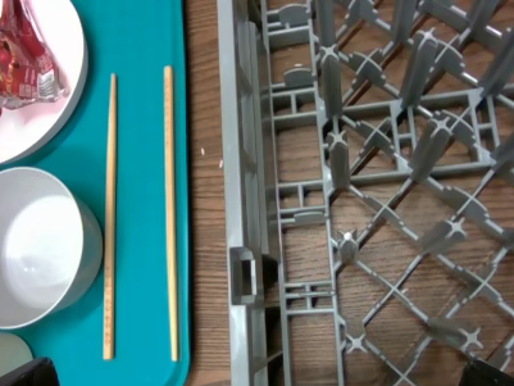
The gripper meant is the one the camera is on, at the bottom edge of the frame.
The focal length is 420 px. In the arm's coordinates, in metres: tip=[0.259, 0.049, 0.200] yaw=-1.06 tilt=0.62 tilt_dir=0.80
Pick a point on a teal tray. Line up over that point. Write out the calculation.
Teal tray: at (139, 384)
Going straight down, the gripper lands at: (314, 325)
Error right in the picture: about -0.133 m
Error up in the picture: about -0.047 m
Picture right, in the arm's axes = (cos(yaw), sin(yaw)) = (cos(-1.06), sin(-1.06)) = (0.489, -0.872)
Picture up, in the arm's axes = (-sin(yaw), cos(yaw)) = (0.872, 0.489)
Move = error right * picture right + error up * picture up = -0.133 * (0.489, -0.872) + (-0.047) * (0.872, 0.489) = (-0.106, 0.093) m
Goal = tip + move = (0.259, 0.049) + (-0.106, 0.093) = (0.153, 0.142) m
Length of the move = sqrt((-0.106)^2 + 0.093^2) = 0.141 m
Lined up before the move (within 0.02 m)? 0.141 >= 0.02, so no
